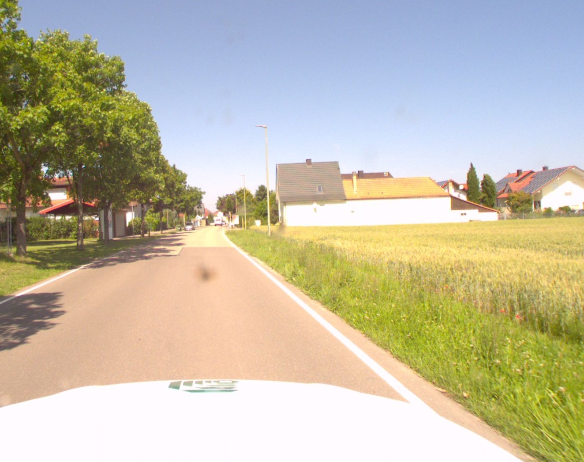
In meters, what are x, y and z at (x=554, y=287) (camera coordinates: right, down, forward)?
(3.48, 0.75, 6.90)

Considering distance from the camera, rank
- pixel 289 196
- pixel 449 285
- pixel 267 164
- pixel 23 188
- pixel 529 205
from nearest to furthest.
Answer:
pixel 449 285
pixel 23 188
pixel 267 164
pixel 289 196
pixel 529 205

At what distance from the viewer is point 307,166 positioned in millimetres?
67439

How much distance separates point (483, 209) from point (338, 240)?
54390mm

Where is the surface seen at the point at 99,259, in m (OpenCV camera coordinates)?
(-8.48, 1.26, 17.55)

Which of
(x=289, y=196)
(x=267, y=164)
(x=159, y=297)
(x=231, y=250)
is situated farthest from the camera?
(x=289, y=196)

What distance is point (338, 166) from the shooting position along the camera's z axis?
67821 millimetres

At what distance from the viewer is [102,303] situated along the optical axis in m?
7.64

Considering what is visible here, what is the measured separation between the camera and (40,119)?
10602 mm

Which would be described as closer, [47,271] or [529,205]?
[47,271]

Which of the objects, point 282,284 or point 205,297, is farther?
point 282,284

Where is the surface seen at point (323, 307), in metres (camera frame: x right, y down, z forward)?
(0.44, 1.28, 7.60)

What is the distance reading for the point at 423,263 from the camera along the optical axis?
1023 centimetres

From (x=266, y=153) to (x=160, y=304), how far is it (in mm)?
24044

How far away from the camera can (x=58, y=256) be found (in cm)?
1850

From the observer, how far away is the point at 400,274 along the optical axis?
10.9 m

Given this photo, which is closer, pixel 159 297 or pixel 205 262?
pixel 159 297

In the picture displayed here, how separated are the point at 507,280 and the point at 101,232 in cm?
3271

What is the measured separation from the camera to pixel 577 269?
861 cm

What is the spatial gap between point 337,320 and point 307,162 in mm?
62241

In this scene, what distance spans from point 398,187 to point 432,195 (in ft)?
14.9

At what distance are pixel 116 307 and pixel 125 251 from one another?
598 inches

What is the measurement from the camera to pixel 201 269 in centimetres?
1307
